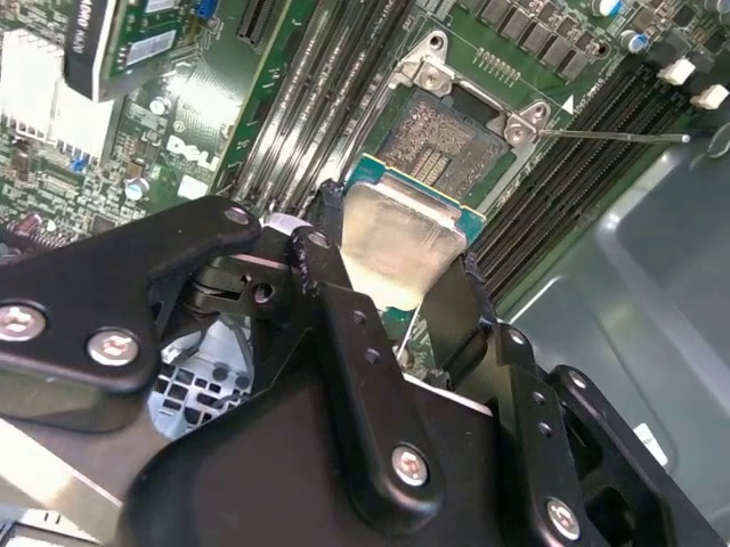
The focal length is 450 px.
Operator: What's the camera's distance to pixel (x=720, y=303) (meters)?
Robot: About 0.162 m
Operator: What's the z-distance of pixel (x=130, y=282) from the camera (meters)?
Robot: About 0.072 m
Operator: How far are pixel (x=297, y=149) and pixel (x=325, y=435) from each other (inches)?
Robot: About 6.6 in
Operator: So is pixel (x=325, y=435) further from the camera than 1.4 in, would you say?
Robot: Yes
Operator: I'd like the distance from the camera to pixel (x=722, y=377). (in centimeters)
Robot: About 14.9 cm
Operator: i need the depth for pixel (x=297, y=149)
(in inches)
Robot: About 8.3 in
